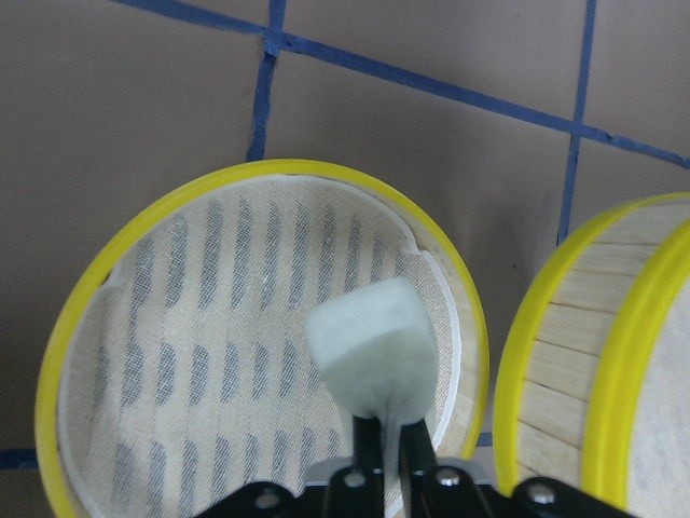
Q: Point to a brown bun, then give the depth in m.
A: brown bun not visible
